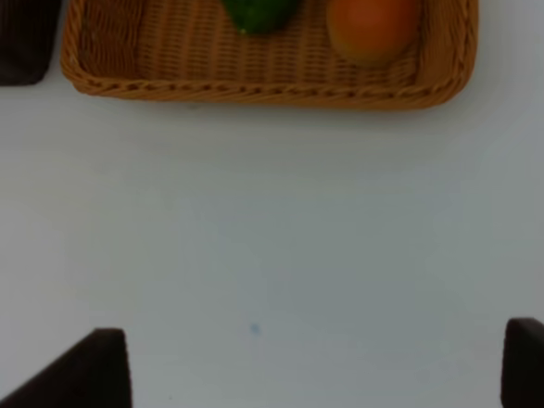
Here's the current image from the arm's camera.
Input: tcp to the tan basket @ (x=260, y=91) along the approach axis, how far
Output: About 28.9 cm along the axis.
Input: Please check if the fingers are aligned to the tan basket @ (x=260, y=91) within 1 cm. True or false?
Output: false
